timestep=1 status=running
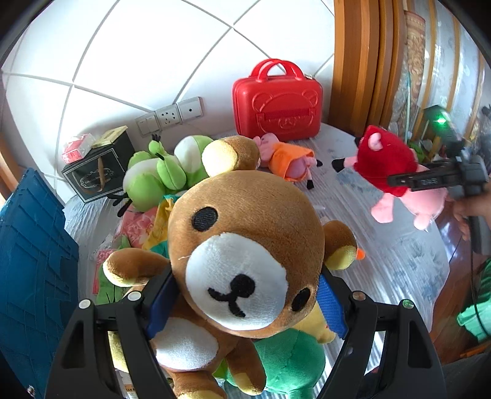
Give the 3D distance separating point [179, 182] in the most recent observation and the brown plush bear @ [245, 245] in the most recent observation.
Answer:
around 239 mm
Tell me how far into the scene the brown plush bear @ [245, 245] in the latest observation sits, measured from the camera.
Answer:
around 80 mm
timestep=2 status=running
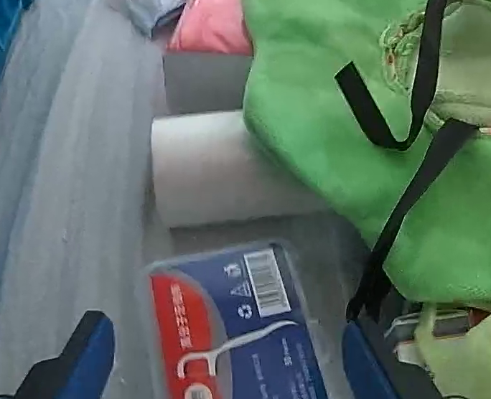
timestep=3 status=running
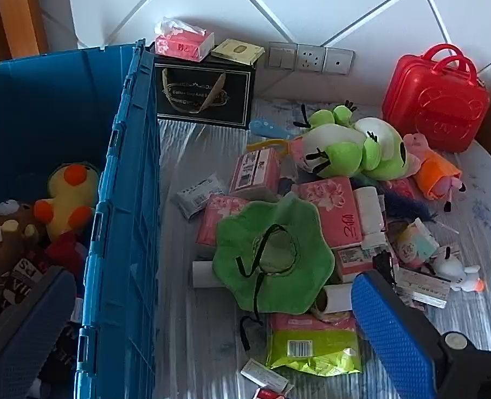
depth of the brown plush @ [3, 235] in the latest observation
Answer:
around 423 mm
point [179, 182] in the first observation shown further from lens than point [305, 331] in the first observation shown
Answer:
yes
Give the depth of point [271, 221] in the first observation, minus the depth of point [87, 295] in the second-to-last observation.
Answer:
-82 mm
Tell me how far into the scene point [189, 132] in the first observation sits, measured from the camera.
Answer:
around 687 mm
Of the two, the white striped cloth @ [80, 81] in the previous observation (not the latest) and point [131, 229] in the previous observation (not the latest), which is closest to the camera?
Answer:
point [131, 229] in the previous observation (not the latest)
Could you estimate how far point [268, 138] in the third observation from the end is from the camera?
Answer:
around 542 mm
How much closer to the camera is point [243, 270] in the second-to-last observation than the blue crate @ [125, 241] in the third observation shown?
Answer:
137 mm
